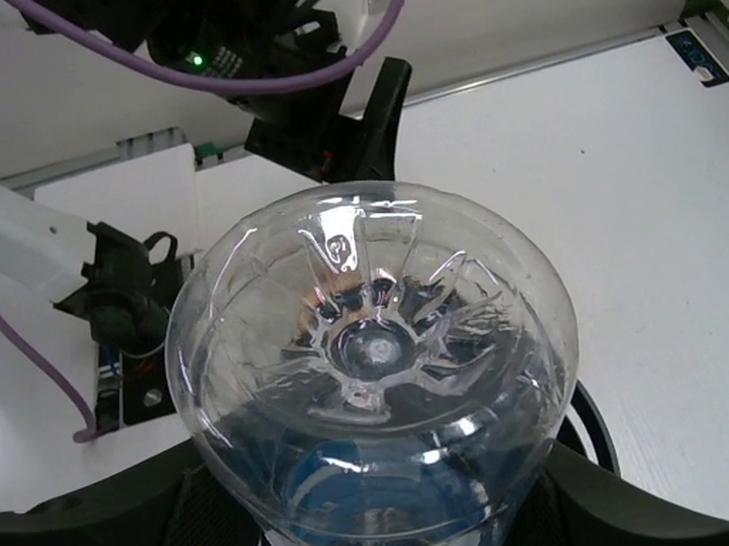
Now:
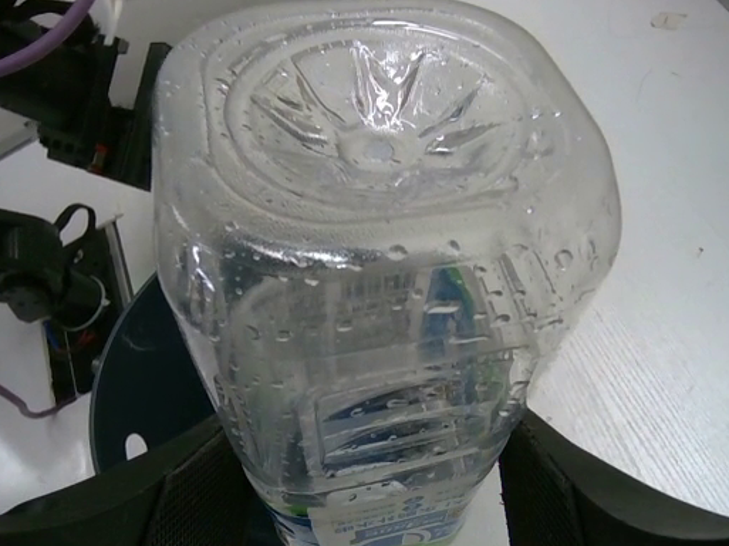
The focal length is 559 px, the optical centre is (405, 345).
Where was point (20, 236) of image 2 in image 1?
[115, 256]
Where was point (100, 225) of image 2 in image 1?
[179, 256]
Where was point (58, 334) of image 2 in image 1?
[115, 358]
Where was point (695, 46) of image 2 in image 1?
out of view
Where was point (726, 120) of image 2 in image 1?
out of view
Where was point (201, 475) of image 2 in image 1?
on the gripper
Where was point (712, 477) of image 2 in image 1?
out of view
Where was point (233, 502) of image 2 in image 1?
on the gripper
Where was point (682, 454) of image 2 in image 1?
out of view
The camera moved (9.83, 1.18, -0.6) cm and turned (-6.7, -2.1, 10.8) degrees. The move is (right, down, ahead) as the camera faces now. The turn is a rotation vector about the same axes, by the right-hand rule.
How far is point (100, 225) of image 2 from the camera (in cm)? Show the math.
Match in image 1: (179, 256)
Lens distortion: small
Without the rotation = (179, 256) rotated by (6.7, 2.1, -10.8) degrees = (179, 232)
Disparity in x = 179 - 100 = 79 px
Pixels from centre = 179 - 405 = -226 px
Depth = (focal length × move right - pixels from centre × move ahead) / disparity = (559 × 9.83 - (-226) × (-0.6)) / 79 = (5494.97 - 135.6) / 79 = 5359.37 / 79 = 67.8 cm
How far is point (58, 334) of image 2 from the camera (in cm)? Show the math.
Match in image 1: (115, 358)
Lens distortion: small
Without the rotation = (115, 358) rotated by (6.7, 2.1, -10.8) degrees = (142, 345)
Disparity in x = 142 - 58 = 84 px
Pixels from centre = 142 - 405 = -263 px
Depth = (focal length × move right - pixels from centre × move ahead) / disparity = (559 × 9.83 - (-263) × (-0.6)) / 84 = (5494.97 - 157.8) / 84 = 5337.17 / 84 = 63.5 cm
